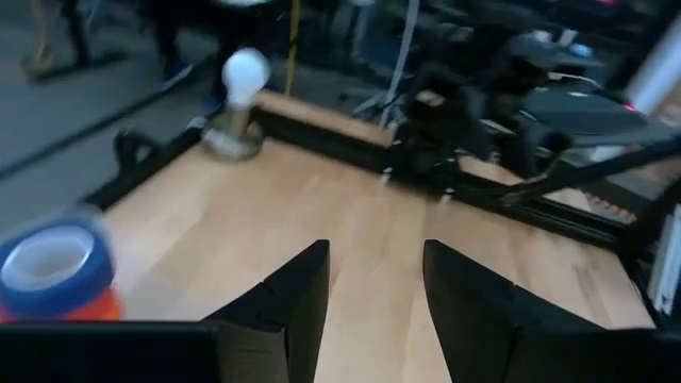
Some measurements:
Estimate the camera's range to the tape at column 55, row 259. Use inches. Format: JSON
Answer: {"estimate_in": 8.4}
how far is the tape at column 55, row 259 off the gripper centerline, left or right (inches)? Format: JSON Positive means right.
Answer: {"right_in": -7.5}
